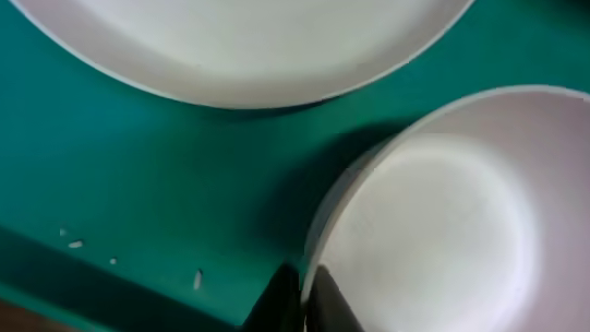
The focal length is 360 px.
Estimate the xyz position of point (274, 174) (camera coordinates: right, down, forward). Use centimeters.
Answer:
(-0.8, 0.3, 13.5)

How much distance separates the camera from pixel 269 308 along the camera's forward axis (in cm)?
6.9

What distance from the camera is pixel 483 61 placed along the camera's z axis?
139mm

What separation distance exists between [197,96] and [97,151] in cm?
4.4

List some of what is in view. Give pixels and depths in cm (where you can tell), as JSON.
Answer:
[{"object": "bowl", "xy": [468, 221]}, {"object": "plate", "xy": [238, 13], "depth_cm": 13.0}]

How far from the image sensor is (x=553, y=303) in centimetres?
12.2

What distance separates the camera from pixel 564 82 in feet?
0.47

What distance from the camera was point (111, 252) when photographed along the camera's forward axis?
0.432 feet

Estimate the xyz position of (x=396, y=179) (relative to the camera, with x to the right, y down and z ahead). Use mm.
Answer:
(35, 5, 121)

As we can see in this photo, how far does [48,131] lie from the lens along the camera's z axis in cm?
12.8

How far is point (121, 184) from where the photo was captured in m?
0.13

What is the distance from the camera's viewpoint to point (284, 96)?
0.13m

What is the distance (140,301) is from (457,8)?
6.30 inches

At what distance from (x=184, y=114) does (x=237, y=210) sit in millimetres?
41

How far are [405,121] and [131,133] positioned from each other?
4.09 inches
